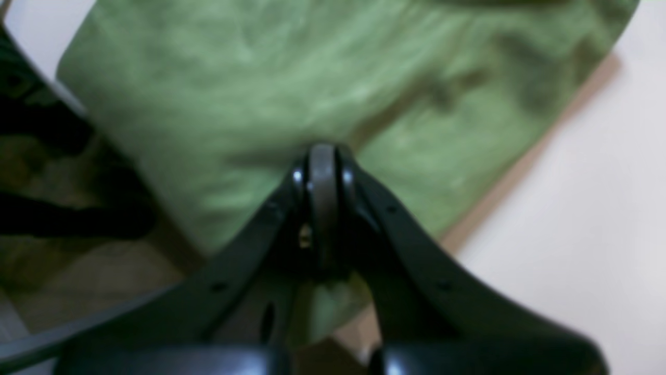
which one is more distant the spot at pixel (353, 185) or the spot at pixel (622, 153) The spot at pixel (622, 153)
What's the distance from my viewpoint to the spot at pixel (158, 30)? 14.6 centimetres
What's the camera depth reading for the spot at pixel (221, 155)? 12.6 centimetres
Tell me the distance between the spot at pixel (353, 185) and the spot at pixel (221, 155). 6.6 centimetres
